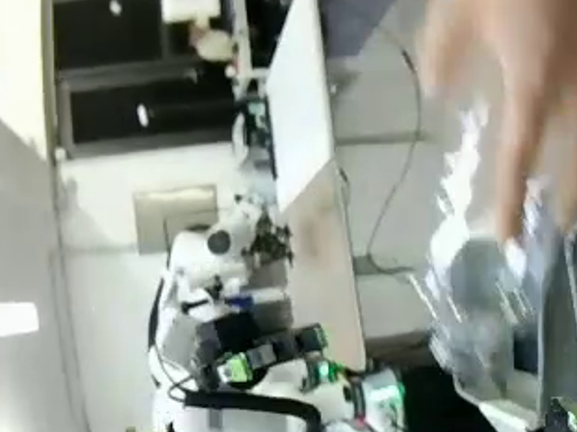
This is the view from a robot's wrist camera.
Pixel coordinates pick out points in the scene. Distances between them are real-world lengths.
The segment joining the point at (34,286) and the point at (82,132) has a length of 172 centimetres.
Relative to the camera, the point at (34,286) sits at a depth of 467 centimetres.
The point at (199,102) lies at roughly 608 centimetres from the camera.
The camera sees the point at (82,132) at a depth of 586 centimetres.
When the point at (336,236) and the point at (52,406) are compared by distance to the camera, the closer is the point at (336,236).
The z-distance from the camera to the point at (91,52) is 595 centimetres.
